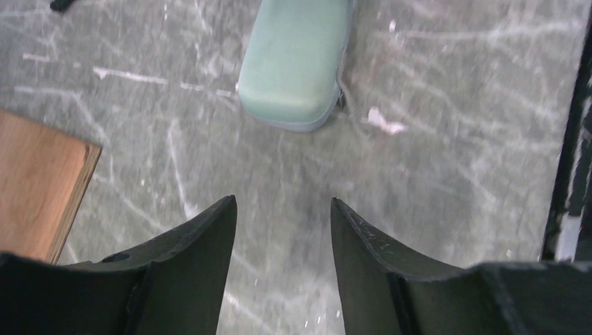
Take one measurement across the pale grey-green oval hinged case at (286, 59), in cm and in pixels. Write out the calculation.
Real size: about 6.5 cm
Edge pixels: (246, 53), (337, 67)
Size in the image = sqrt((337 - 246)^2 + (67 - 53)^2) = 92 px
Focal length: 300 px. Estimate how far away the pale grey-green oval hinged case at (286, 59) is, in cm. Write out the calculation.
Distance from the camera = focal length * real size / size in the image = 300 * 6.5 / 92 = 21.2 cm
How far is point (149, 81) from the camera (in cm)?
30.2
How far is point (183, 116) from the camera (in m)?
0.29
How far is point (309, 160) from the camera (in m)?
0.25
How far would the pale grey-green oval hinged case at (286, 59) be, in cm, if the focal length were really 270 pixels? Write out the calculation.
Distance from the camera = focal length * real size / size in the image = 270 * 6.5 / 92 = 19.1 cm
